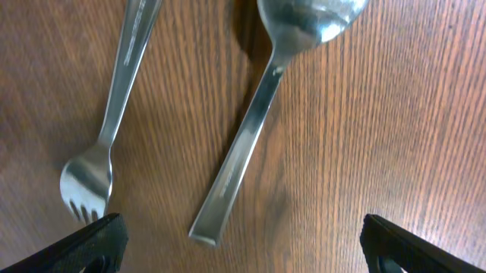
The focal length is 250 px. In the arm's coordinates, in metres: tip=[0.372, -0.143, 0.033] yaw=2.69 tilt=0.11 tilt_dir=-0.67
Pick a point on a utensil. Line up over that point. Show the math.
Utensil: pixel (302, 22)
Spot straight below the gripper: (249, 170)
Error right in the picture ~ 0.020 m
Error up in the picture ~ 0.072 m
Picture right, in the arm's axes = (cos(yaw), sin(yaw)) = (cos(2.69), sin(2.69)) = (-0.900, 0.436)
Picture up, in the arm's axes = (-sin(yaw), cos(yaw)) = (-0.436, -0.900)
Move = error right * picture right + error up * picture up = 0.020 * (-0.900, 0.436) + 0.072 * (-0.436, -0.900) = (-0.049, -0.056) m
Goal = tip + move = (0.372, -0.143) + (-0.049, -0.056) = (0.323, -0.199) m
Length of the move = sqrt((-0.049)**2 + (-0.056)**2) = 0.074 m
Lined up before the move (within 0.02 m)? 0.074 >= 0.02, so no
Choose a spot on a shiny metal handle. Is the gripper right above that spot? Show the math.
Shiny metal handle: pixel (211, 219)
Spot straight below the gripper: (249, 170)
Error right in the picture ~ -0.023 m
Error up in the picture ~ -0.036 m
Picture right, in the arm's axes = (cos(yaw), sin(yaw)) = (cos(2.69), sin(2.69)) = (-0.900, 0.436)
Picture up, in the arm's axes = (-sin(yaw), cos(yaw)) = (-0.436, -0.900)
Move = error right * picture right + error up * picture up = -0.023 * (-0.900, 0.436) + (-0.036) * (-0.436, -0.900) = (0.036, 0.022) m
Goal = tip + move = (0.372, -0.143) + (0.036, 0.022) = (0.408, -0.121) m
Length of the move = sqrt(0.036**2 + 0.022**2) = 0.042 m
Lined up (within 0.02 m)? 0.042 >= 0.02, so no
